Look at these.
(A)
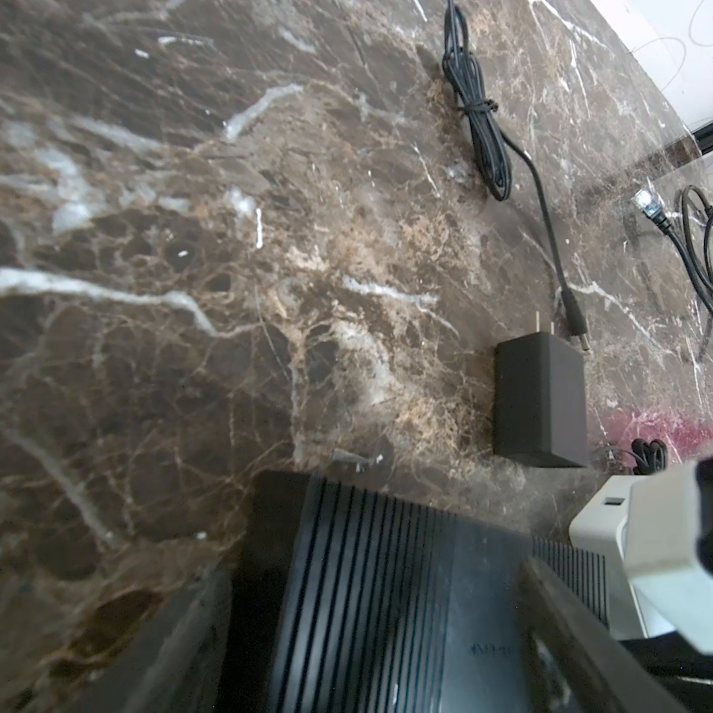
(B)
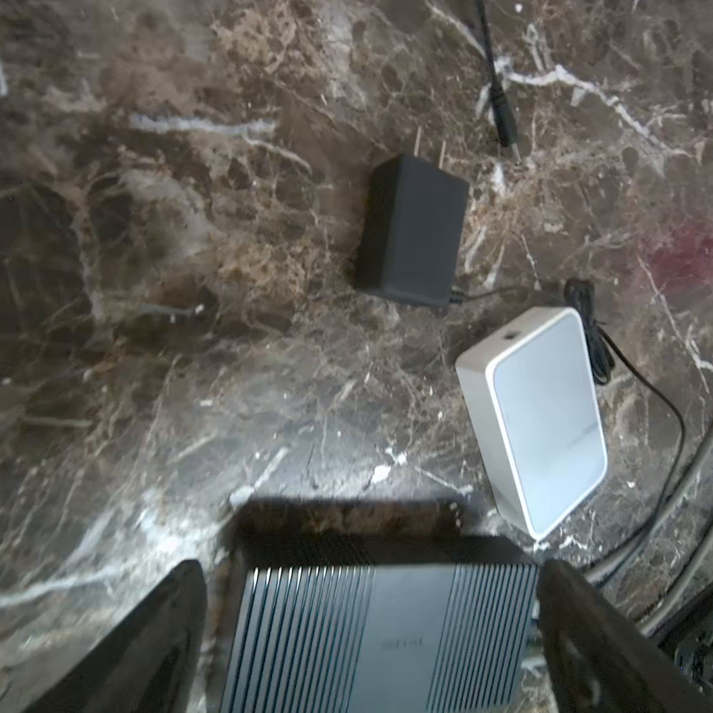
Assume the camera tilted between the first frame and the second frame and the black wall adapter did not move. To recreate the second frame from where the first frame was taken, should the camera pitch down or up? Down.
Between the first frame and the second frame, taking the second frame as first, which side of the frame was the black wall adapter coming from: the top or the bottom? The top.
